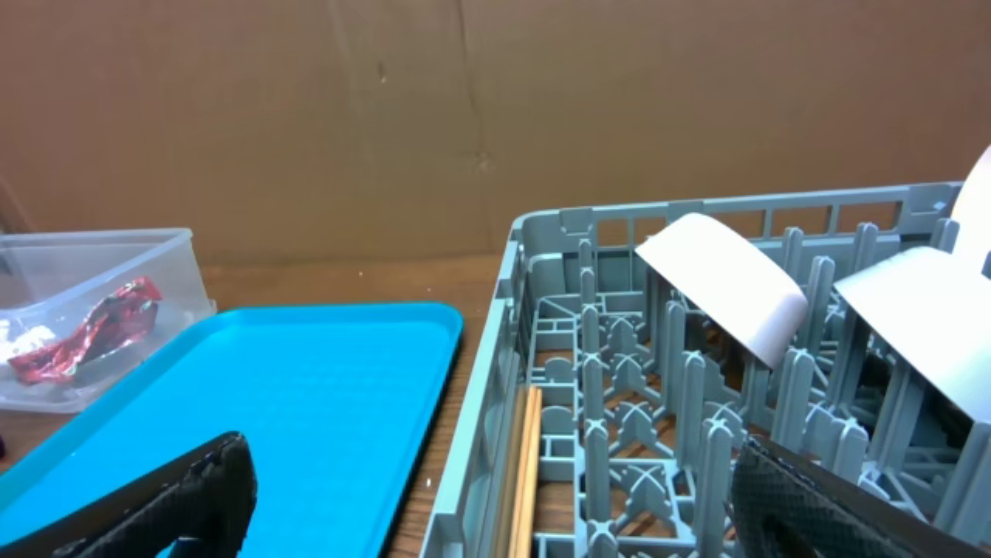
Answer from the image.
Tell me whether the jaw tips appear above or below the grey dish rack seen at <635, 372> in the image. Below
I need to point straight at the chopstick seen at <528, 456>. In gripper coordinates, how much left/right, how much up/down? Right 2.2 cm and down 15.0 cm
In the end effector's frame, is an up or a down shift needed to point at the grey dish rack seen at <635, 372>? Down
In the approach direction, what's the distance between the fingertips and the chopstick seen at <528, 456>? 15.6 cm
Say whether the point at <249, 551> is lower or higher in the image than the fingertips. Lower
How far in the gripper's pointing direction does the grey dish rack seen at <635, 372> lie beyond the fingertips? 22.6 cm
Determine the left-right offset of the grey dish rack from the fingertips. Right 10.2 cm
